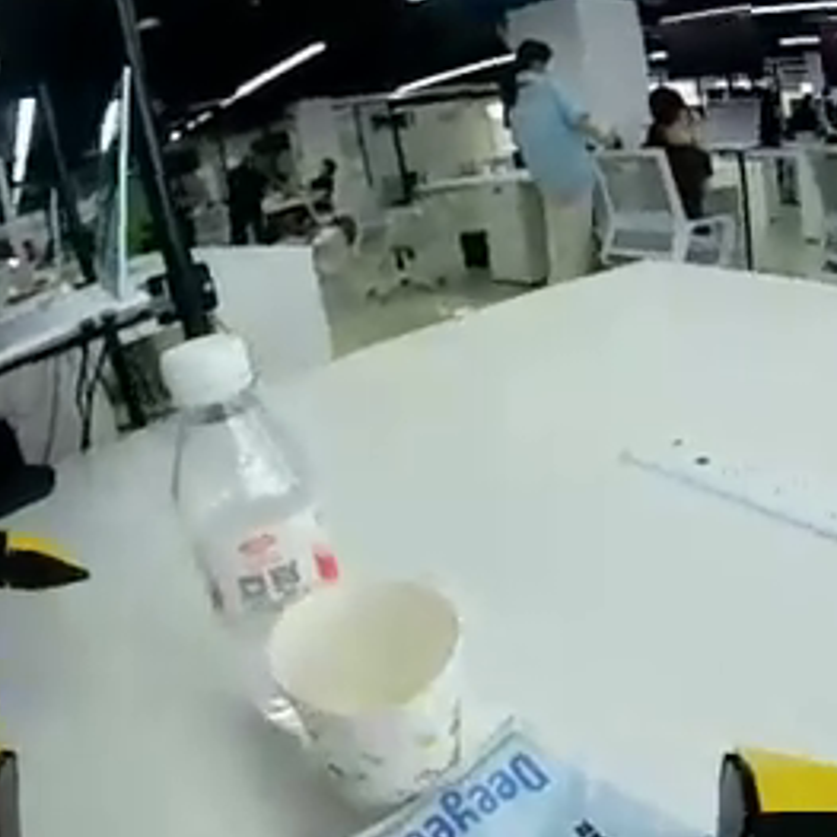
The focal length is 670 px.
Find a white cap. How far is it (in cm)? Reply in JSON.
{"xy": [208, 370], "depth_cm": 23.3}
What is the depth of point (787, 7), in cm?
363.6
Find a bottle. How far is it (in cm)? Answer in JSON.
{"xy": [243, 488], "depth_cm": 24.3}
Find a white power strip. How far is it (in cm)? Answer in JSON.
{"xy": [787, 498], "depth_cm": 36.4}
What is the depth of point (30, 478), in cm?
62.5
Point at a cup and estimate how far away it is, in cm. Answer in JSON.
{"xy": [364, 654], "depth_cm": 22.3}
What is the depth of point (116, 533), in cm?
51.6
